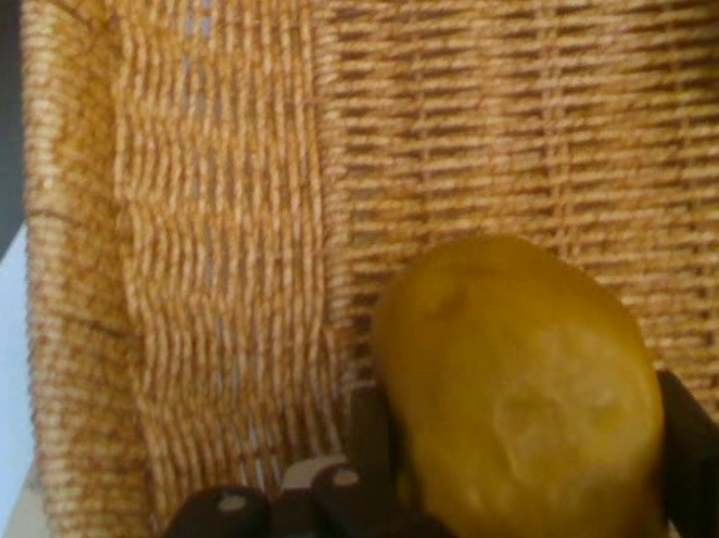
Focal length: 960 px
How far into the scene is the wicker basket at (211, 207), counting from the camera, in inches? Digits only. 8.8
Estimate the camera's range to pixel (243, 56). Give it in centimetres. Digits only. 23.4
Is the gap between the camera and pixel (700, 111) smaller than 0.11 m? No.
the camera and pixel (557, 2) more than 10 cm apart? Yes.
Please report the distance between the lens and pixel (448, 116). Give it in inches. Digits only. 9.1
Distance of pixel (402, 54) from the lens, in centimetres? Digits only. 23.4
